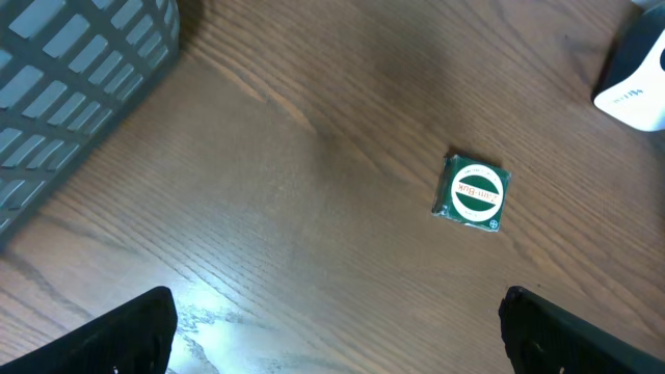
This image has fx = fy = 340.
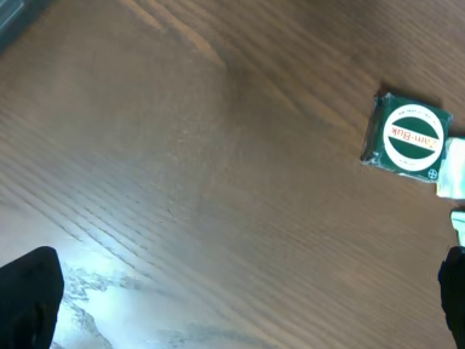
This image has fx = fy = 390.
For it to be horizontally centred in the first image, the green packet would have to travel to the left.
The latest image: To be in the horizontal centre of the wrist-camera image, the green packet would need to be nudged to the left.
